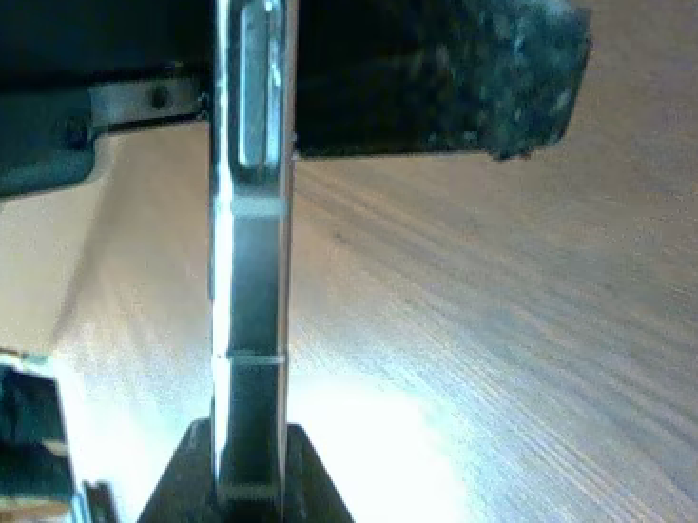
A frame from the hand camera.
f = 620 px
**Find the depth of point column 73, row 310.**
75.8 centimetres

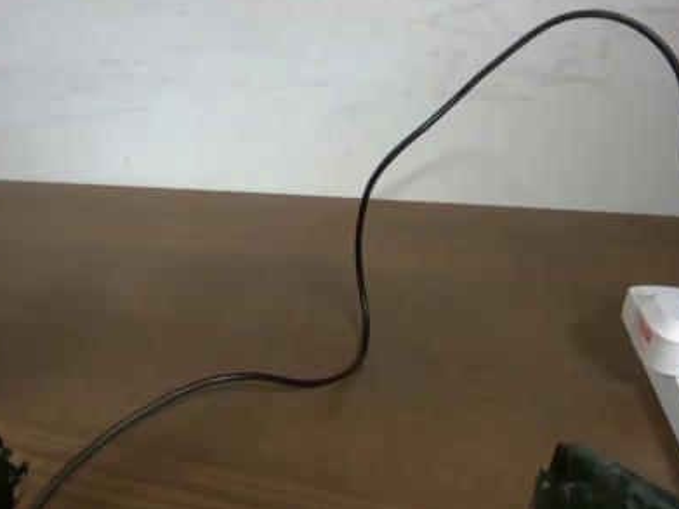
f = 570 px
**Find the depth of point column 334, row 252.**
52.2 centimetres

